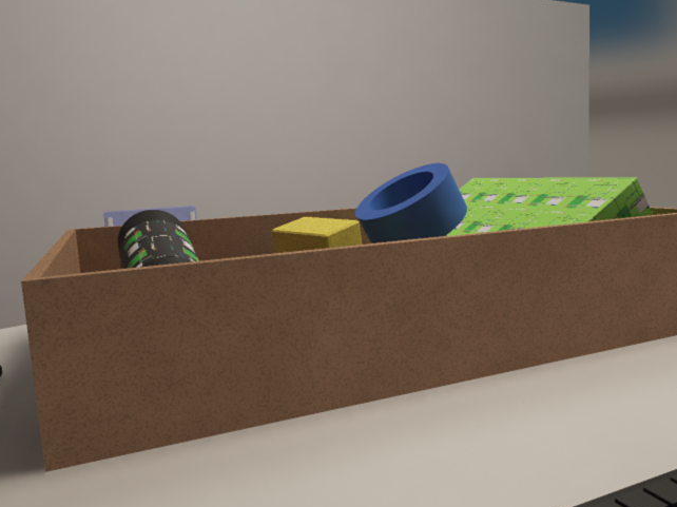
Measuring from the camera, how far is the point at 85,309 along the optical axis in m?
0.37

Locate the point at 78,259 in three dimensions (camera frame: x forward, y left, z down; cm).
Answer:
(71.7, 31.3, 0.7)

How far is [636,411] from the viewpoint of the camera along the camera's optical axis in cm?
39.9

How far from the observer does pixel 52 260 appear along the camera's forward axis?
0.44 meters

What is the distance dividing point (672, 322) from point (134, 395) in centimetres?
48.9

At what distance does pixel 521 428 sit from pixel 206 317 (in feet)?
0.73

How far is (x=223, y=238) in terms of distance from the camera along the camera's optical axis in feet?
2.57

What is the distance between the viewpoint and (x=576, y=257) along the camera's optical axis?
19.77 inches

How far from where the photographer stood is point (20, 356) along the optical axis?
24.38 inches

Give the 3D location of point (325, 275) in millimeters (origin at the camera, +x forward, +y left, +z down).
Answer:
(420, 9, 16)

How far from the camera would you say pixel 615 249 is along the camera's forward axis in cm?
51.7

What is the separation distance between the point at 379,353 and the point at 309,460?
10.8cm

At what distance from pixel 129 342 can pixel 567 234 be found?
14.16 inches

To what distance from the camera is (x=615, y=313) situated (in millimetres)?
526

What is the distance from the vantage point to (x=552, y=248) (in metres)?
0.49

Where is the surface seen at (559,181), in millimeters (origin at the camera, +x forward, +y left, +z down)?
(669, -258, -84)

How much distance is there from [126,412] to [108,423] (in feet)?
0.04
